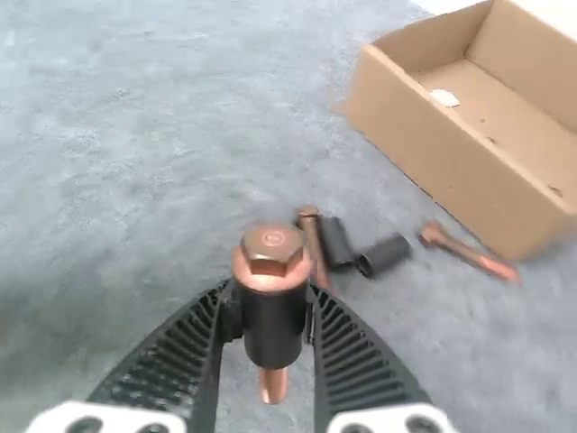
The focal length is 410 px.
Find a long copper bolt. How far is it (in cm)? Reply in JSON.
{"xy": [434, 234], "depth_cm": 27.8}
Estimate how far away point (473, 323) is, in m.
0.262
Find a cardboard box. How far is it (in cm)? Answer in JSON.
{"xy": [493, 157], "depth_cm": 25.5}
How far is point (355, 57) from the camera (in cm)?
39.2
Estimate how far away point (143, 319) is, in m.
0.233
